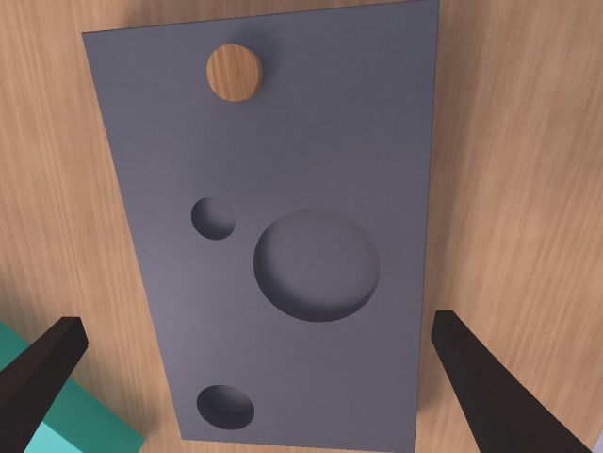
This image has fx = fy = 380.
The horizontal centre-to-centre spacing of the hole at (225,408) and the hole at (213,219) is 94 mm.
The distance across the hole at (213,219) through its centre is 17 mm.
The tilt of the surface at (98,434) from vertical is 0°.
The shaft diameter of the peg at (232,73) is 16 mm.
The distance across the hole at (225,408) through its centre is 28 mm.
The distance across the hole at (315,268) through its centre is 48 mm.
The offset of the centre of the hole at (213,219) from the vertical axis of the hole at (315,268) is 43 mm.
